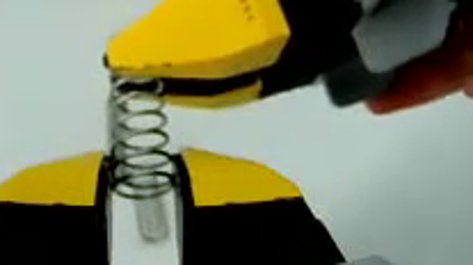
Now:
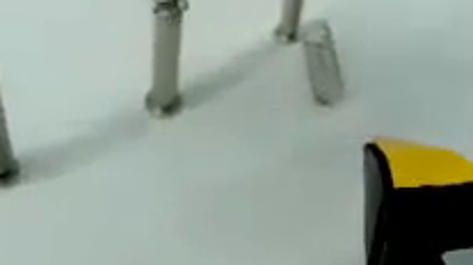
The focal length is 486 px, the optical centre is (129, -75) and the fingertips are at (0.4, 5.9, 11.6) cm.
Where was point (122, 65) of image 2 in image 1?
out of view
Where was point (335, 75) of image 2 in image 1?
[161, 216]
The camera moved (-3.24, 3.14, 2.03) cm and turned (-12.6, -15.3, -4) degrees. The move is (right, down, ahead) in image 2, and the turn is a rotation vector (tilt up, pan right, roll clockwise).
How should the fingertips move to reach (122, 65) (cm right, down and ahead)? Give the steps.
Match in image 1: out of view, so can't triangulate
Estimated depth: about 24.1 cm
Right of the camera: about -0.4 cm
Down from the camera: about 7.2 cm
From the fingertips = (right, down, depth) - fingertips = (-0.4, 7.2, 24.1) - (0.4, 5.9, 11.6) = (-0.8, 1.3, 12.5) cm
Between the fingers? no
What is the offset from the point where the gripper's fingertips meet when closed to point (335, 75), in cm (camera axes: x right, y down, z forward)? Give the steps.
Match in image 1: (161, 216)
Lens distortion: too large to triangulate
Estimated depth: about 22.0 cm
Right of the camera: about 10.3 cm
Down from the camera: about 7.6 cm
From the fingertips = (right, down, depth) - fingertips = (10.3, 7.6, 22.0) - (0.4, 5.9, 11.6) = (9.9, 1.7, 10.4) cm
Between the fingers? no
